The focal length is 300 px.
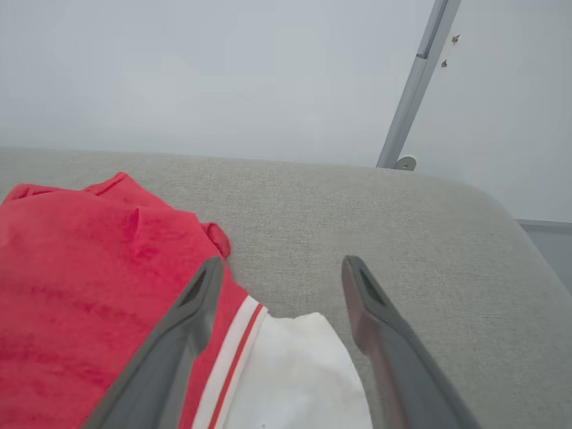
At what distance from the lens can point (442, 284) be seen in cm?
27.2

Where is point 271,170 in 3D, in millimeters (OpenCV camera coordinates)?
(-19, -54, 368)

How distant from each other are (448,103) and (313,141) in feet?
0.85

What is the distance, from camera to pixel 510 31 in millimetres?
468

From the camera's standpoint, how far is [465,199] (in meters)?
0.38

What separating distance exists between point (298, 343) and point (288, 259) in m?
0.08

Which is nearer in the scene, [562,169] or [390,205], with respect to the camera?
[390,205]

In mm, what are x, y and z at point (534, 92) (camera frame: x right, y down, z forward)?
(453, -224, 541)

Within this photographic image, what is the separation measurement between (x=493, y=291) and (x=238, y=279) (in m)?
0.23

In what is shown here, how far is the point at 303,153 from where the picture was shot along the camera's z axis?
1.812 ft

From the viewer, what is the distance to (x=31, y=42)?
385mm

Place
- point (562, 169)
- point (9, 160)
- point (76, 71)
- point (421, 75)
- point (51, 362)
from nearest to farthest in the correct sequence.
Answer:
point (51, 362) < point (9, 160) < point (76, 71) < point (421, 75) < point (562, 169)

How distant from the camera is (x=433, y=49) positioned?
481mm

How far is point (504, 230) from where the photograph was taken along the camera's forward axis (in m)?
0.35

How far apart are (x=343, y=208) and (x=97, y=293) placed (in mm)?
242

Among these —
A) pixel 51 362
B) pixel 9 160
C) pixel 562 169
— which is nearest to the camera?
pixel 51 362

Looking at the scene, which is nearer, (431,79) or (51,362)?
(51,362)

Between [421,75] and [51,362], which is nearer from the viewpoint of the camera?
[51,362]

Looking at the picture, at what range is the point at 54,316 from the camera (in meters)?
0.17

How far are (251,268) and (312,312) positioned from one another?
63 millimetres

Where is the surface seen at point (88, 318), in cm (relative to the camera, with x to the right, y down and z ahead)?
(-11.9, 6.3, 17.1)

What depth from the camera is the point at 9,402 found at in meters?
0.14

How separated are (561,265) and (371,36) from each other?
809 mm
